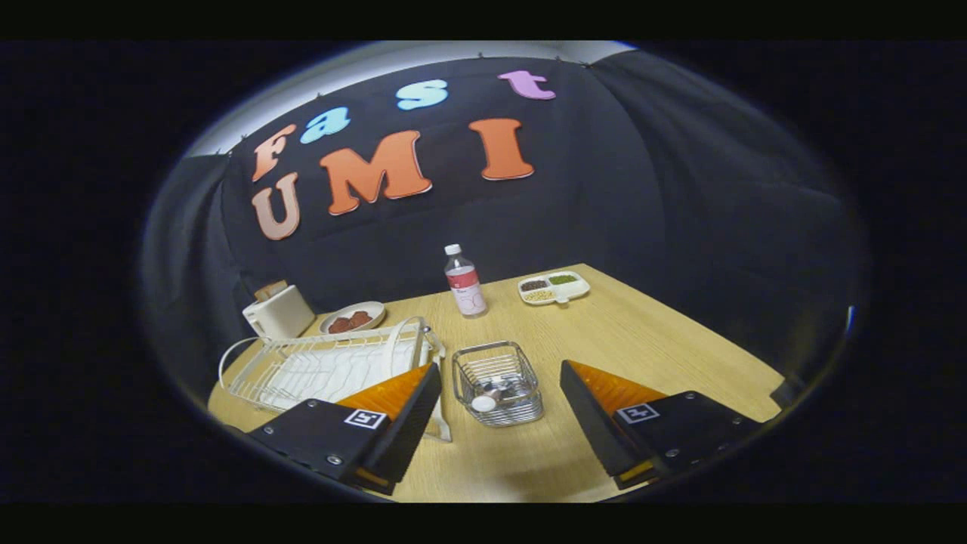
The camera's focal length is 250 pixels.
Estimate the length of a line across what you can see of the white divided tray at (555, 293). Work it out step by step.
True size ≈ 15.8 cm
Opposite edges: (519, 295), (586, 282)
Apparent size = √((586 - 519)² + (295 - 282)²) = 68 px
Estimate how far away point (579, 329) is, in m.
0.40
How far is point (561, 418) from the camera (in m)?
0.23
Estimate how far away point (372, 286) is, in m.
0.72
